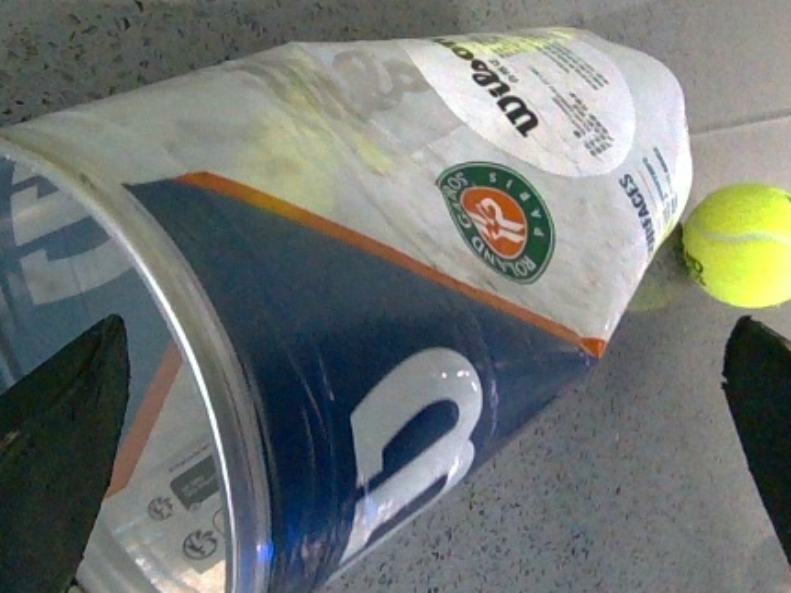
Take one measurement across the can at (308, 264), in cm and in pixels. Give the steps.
True span ≈ 8.3 cm
Opposite edges: (253, 58), (383, 538)
Apparent span = √((383 - 253)² + (538 - 58)²) = 497 px
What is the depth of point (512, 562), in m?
0.242
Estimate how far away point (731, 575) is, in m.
0.407
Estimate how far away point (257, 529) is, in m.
0.078
